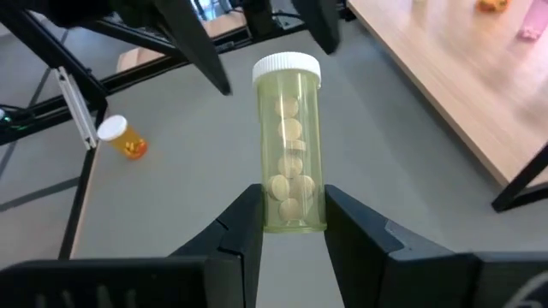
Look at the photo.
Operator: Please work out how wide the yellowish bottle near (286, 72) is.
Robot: Approx. 2.1 cm
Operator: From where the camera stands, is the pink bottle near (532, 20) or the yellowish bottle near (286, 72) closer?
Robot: The yellowish bottle
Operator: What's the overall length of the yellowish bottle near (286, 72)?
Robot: Approx. 6.0 cm
